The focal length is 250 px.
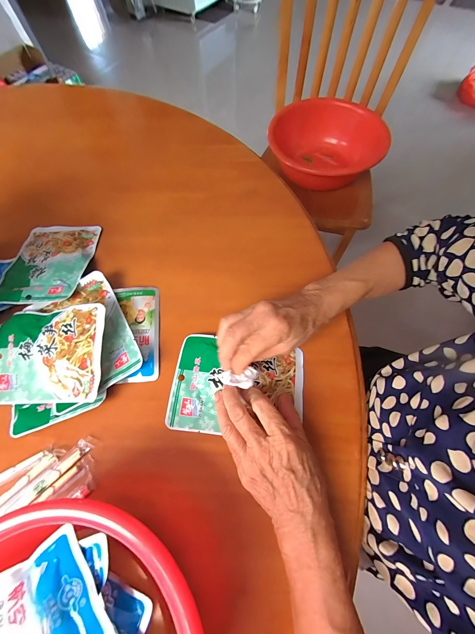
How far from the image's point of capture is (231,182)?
424 millimetres

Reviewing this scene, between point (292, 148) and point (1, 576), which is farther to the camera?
point (292, 148)

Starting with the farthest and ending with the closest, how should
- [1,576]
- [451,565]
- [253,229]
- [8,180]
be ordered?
1. [8,180]
2. [253,229]
3. [1,576]
4. [451,565]

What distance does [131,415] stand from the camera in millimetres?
289

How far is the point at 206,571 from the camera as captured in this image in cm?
23.4

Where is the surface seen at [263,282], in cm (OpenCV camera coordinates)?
(3.7, -4.9, 35.2)

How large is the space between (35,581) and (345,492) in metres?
0.276

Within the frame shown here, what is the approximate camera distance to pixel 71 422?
0.934 ft

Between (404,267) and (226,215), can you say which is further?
(226,215)

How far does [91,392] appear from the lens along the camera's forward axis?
281 millimetres

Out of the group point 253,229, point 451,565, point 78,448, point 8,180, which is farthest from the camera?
point 8,180

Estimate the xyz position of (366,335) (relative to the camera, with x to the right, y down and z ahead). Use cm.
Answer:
(46.7, 6.8, 90.5)

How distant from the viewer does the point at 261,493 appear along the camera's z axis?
0.757ft

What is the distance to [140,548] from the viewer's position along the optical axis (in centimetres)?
19.0

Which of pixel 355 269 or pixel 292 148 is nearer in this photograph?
pixel 355 269

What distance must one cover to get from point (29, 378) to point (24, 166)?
15.79 inches

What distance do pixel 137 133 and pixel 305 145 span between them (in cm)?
65.4

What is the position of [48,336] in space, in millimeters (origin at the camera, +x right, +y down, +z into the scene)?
(-221, 23, 294)

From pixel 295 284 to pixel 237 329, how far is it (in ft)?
0.458

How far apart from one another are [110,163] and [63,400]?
413 millimetres

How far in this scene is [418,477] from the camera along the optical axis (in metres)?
0.211

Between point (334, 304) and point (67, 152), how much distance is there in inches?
21.71

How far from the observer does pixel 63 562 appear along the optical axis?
0.660ft
